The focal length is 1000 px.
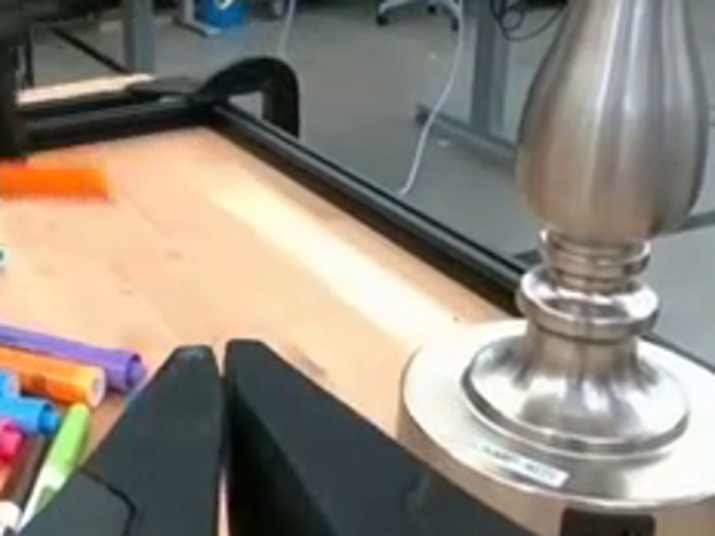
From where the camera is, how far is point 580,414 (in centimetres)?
38.1

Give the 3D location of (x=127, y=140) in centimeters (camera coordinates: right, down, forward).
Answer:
(-18.3, -10.2, 77.9)

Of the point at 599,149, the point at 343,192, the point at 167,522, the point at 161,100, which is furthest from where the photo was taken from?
the point at 161,100

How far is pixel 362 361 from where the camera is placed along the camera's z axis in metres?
0.489

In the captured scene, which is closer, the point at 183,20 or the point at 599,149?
the point at 599,149

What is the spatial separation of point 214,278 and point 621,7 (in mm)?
291

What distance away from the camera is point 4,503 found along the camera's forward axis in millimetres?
361

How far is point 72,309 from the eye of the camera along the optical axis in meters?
0.518

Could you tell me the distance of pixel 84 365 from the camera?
0.441 meters

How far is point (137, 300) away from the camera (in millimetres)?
530

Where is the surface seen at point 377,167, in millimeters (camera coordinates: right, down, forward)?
(45, -305, 3105)

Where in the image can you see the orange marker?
(53,177)

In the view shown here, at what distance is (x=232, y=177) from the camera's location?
0.709 m

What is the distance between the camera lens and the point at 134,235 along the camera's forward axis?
61.1cm

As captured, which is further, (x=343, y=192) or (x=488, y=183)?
(x=488, y=183)

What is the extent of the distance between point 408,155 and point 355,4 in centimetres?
231.5

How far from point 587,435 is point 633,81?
0.122 metres

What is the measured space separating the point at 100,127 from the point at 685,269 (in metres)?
2.145
